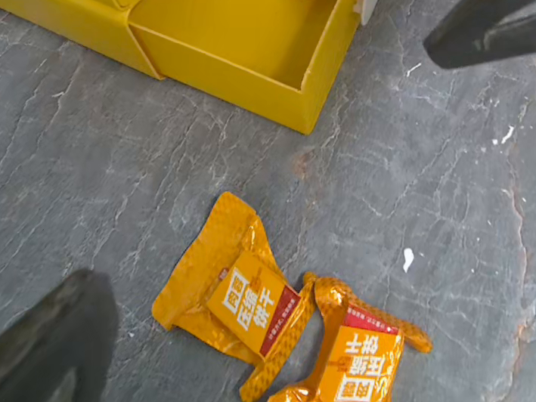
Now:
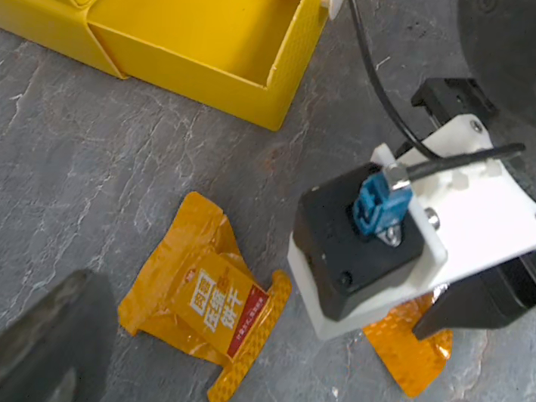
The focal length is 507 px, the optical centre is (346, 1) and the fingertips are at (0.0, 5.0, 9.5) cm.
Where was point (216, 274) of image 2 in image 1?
[249, 274]
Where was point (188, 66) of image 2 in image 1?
[223, 67]
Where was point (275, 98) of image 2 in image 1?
[308, 101]
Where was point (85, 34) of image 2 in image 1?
[125, 35]
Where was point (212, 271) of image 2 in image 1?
[245, 271]
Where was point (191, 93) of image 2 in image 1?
[225, 95]
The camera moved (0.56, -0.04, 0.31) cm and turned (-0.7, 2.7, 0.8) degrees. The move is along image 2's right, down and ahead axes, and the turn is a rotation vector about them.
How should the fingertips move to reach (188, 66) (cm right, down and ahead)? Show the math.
In image 1: (223, 67)
Lens distortion: small
Corrected for the turn = (223, 67) rotated by (0.7, -2.7, -0.8) degrees = (199, 63)
Shift in x = 199 − 188 = 11 px
Pixels from centre = 199 − 346 = -147 px
Depth = (focal length × move right − pixels from centre × move ahead) ÷ shift = (507 × 0.56 − (-147) × 0.31) ÷ 11 = (283.92 − (-45.57)) ÷ 11 = 329.49 ÷ 11 = 30.0 cm
Right of the camera ≈ -9.3 cm
Down from the camera ≈ 3.6 cm
From the fingertips = (right, down, depth) − fingertips = (-9.3, 3.6, 30.0) − (0.0, 5.0, 9.5) = (-9.3, -1.4, 20.5) cm
Is that point where the fingertips would close? no
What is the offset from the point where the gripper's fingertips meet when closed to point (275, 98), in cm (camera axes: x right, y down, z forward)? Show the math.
In image 1: (308, 101)
Lens distortion: small
Corrected for the turn = (308, 101) rotated by (0.7, -2.7, -0.8) degrees = (285, 96)
Shift in x = 285 − 275 = 10 px
Pixels from centre = 285 − 346 = -61 px
Depth = (focal length × move right − pixels from centre × move ahead) ÷ shift = (507 × 0.56 − (-61) × 0.31) ÷ 10 = (283.92 − (-18.91)) ÷ 10 = 302.83 ÷ 10 = 30.3 cm
Right of the camera ≈ -4.2 cm
Down from the camera ≈ 5.4 cm
From the fingertips = (right, down, depth) − fingertips = (-4.2, 5.4, 30.3) − (0.0, 5.0, 9.5) = (-4.2, 0.4, 20.8) cm
Is that point where the fingertips would close? no
